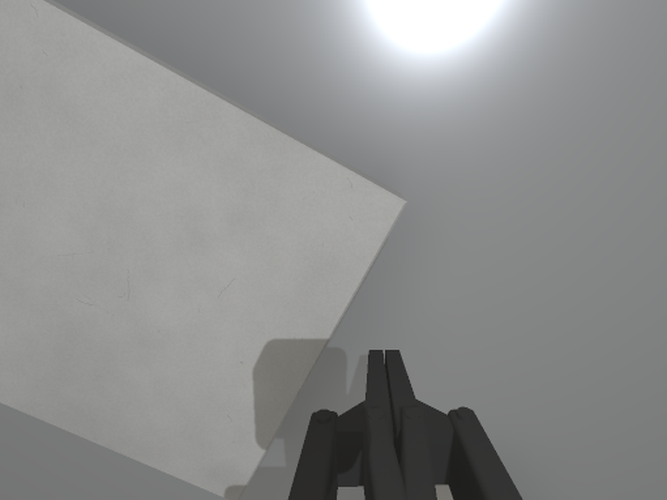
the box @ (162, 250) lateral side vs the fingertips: left
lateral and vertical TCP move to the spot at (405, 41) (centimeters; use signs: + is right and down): (0.8, -12.6)
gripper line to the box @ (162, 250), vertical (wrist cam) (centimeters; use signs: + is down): -5.3
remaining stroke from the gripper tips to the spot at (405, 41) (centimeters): 2.9
